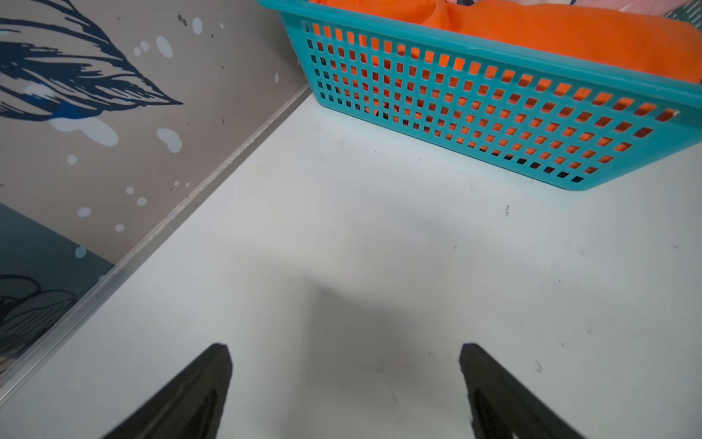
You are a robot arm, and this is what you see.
The distance from the gripper fingertips to the basket at pixel (455, 106) is what? Answer: 0.188 m.
